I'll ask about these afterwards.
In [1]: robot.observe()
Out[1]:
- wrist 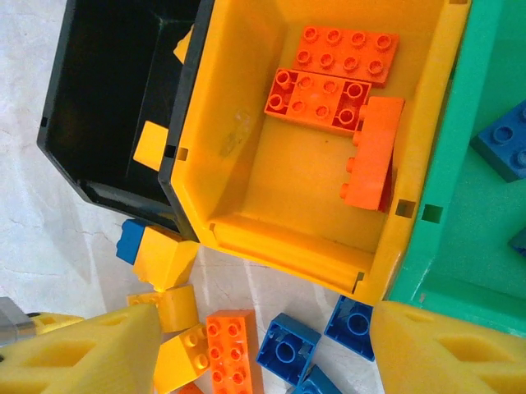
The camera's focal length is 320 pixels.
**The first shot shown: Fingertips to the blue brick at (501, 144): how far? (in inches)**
6.2

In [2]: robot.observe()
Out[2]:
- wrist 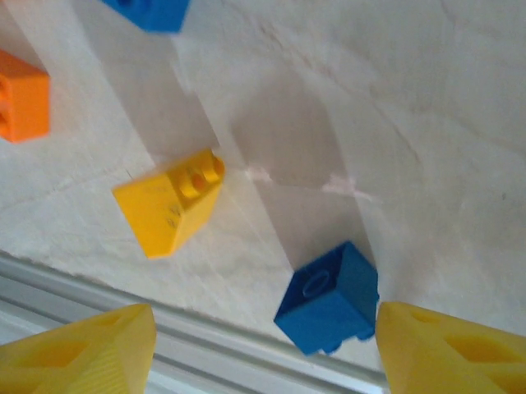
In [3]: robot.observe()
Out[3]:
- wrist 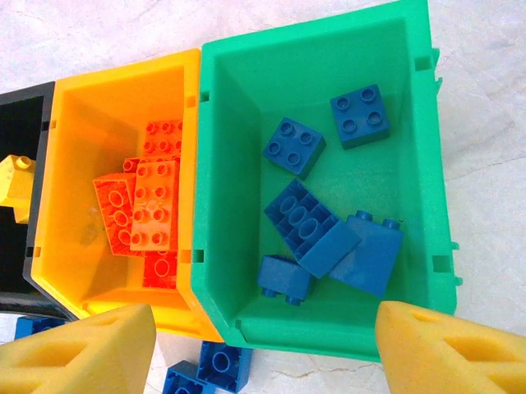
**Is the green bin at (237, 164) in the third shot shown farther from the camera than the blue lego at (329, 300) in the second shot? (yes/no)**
yes

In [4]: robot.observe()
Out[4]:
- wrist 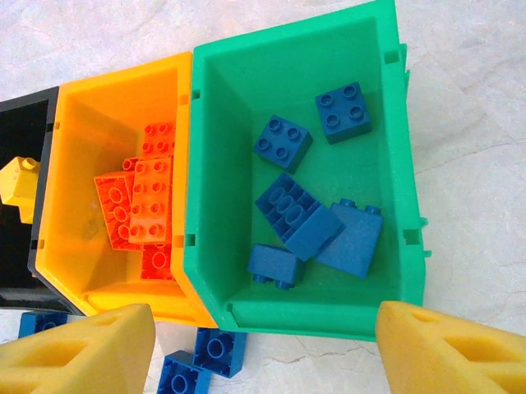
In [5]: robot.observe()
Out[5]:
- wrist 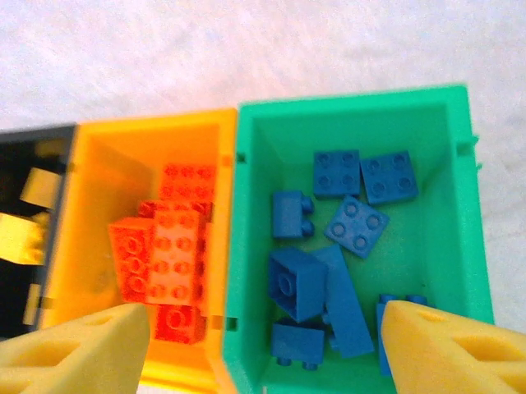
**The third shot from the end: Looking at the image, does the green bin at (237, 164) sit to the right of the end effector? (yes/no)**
no

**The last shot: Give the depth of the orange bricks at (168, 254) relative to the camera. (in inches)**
8.7

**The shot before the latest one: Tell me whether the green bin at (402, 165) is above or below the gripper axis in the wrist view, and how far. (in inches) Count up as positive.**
+0.8

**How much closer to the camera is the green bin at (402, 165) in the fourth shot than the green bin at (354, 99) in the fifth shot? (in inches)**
0.9

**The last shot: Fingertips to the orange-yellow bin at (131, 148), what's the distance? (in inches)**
7.5

